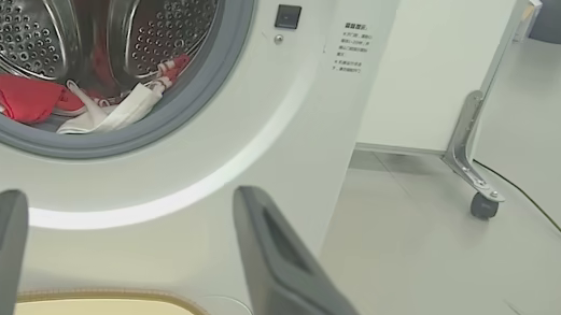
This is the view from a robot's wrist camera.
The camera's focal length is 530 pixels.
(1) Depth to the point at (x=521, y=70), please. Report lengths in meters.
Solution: The point at (x=521, y=70) appears at a camera distance of 2.738 m.
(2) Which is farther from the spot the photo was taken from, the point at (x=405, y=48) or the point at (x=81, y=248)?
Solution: From the camera's viewpoint, the farther of the point at (x=405, y=48) and the point at (x=81, y=248) is the point at (x=405, y=48).
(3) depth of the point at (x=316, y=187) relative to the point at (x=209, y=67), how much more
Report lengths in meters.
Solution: The depth of the point at (x=316, y=187) minus the depth of the point at (x=209, y=67) comes out to 0.077 m.
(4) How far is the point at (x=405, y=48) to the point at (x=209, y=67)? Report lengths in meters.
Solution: The distance from the point at (x=405, y=48) to the point at (x=209, y=67) is 0.816 m.
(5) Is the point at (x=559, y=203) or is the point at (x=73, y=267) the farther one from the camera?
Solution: Comparing the point at (x=559, y=203) with the point at (x=73, y=267), the object at greater depth is the point at (x=559, y=203).
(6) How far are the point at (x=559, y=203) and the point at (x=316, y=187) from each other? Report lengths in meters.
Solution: The distance of the point at (x=559, y=203) from the point at (x=316, y=187) is about 1.067 m.
